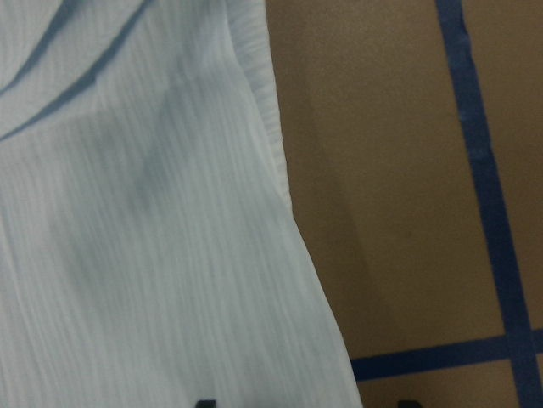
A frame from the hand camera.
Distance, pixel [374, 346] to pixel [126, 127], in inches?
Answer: 5.6 inches
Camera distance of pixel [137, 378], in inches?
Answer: 6.8 inches
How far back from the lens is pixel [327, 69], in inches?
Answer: 6.5 inches
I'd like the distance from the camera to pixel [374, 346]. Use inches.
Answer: 6.4 inches
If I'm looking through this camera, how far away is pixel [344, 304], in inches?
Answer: 6.5 inches
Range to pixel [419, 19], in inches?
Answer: 6.3 inches
